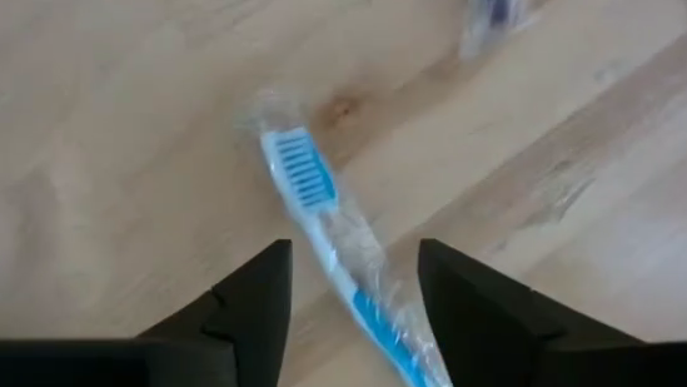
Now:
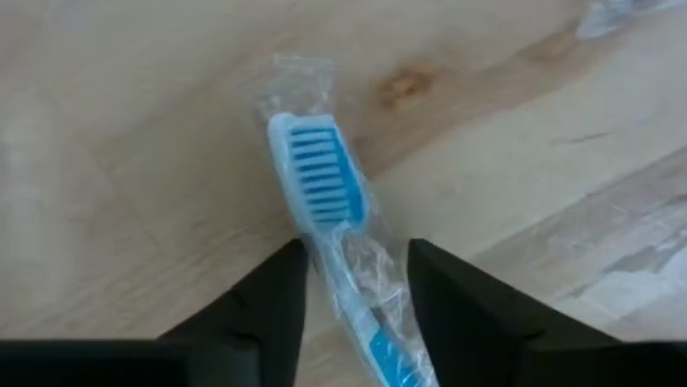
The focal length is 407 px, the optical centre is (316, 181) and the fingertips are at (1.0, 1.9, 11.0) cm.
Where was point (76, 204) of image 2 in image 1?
[113, 224]
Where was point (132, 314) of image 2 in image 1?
[160, 305]
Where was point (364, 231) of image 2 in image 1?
[338, 210]
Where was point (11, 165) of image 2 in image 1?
[61, 201]
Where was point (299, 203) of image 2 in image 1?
[289, 193]
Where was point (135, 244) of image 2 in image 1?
[160, 249]
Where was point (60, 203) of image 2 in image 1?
[100, 225]
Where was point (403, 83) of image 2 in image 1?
[340, 106]
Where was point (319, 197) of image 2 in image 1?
[304, 186]
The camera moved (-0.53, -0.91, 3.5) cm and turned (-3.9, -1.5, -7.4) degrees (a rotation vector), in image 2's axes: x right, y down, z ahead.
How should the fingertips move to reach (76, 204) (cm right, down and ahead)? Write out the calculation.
In image 1: (113, 224)
Lens distortion: small
Without the rotation = (113, 224) rotated by (3.9, 1.5, 7.4) degrees = (125, 170)
Parallax in x = 125 - 76 = 49 px
Pixels from centre = 125 - 316 = -191 px
Depth = (focal length * move right - pixels from centre * move ahead) / parallax = (407 * (-0.53) - (-191) * 3.5) / 49 = (-215.71 - (-668.5)) / 49 = 452.79 / 49 = 9.2 cm
Right of the camera = (x - centre x) * depth / focal length = (76 - 316) * 9.2 / 407 = -5.4 cm
Down from the camera = (y - centre y) * depth / focal length = (204 - 181) * 9.2 / 407 = 0.5 cm
From the fingertips = (right, down, depth) - fingertips = (-5.4, 0.5, 9.2) - (1.0, 1.9, 11.0) = (-6.4, -1.4, -1.8) cm
If I closed now, would that point be between the fingertips? no
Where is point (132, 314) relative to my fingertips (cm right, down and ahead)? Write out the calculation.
In image 1: (160, 305)
Lens distortion: small
Without the rotation = (160, 305) rotated by (3.9, 1.5, 7.4) degrees = (162, 255)
Parallax in y = 255 - 314 = -59 px
Pixels from centre = 255 - 181 = 74 px
Depth = (focal length * move down - pixels from centre * move ahead) / parallax = (407 * (-0.91) - 74 * 3.5) / (-59) = (-370.37 - 259) / (-59) = -629.37 / (-59) = 10.7 cm
Right of the camera = (x - centre x) * depth / focal length = (132 - 316) * 10.7 / 407 = -4.8 cm
Down from the camera = (y - centre y) * depth / focal length = (314 - 181) * 10.7 / 407 = 3.5 cm
From the fingertips = (right, down, depth) - fingertips = (-4.8, 3.5, 10.7) - (1.0, 1.9, 11.0) = (-5.8, 1.6, -0.3) cm
If I closed now, would that point be between the fingertips? no
